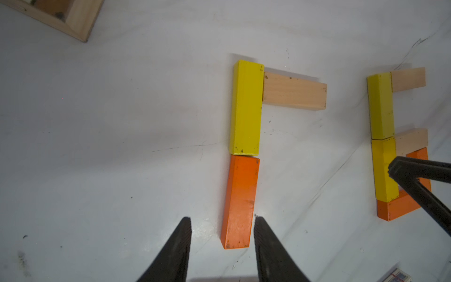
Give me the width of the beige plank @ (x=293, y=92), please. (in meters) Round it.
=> 0.03
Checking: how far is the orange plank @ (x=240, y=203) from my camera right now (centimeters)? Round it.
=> 16
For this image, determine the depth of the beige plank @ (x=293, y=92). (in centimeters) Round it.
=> 18
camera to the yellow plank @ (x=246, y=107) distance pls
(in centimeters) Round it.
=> 16
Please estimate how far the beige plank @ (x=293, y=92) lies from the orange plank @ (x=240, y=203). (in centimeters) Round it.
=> 13
